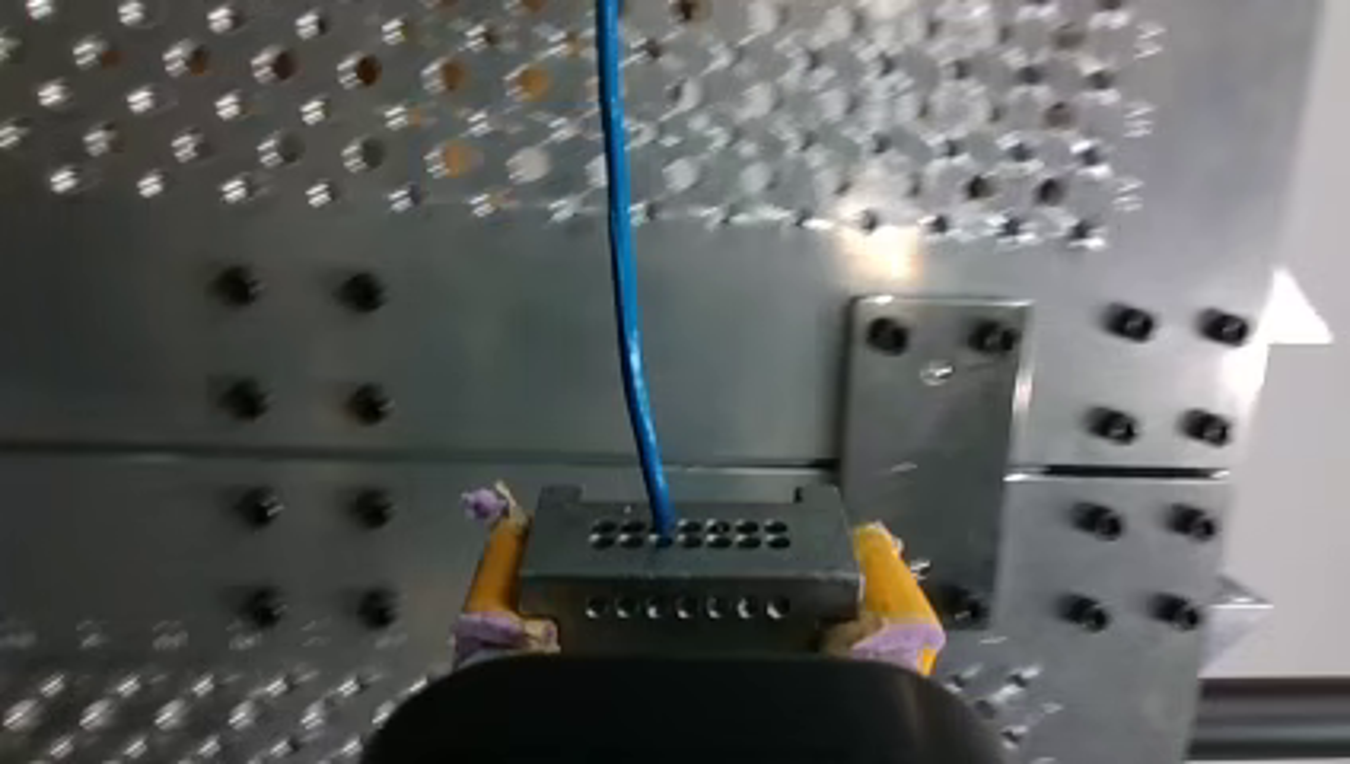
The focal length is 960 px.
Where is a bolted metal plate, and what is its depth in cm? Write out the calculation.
Pixel: (934, 396)
Opposite edges: (926, 586), (940, 299)
Span in pixels = sqrt((940 - 926)^2 + (586 - 299)^2) = 287 px
True span: about 8.4 cm
Depth = focal length * true span / span in pixels = 960 * 8.4 / 287 = 28.1 cm
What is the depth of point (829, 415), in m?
0.271
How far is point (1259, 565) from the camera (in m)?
0.340
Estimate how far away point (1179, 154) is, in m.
0.264
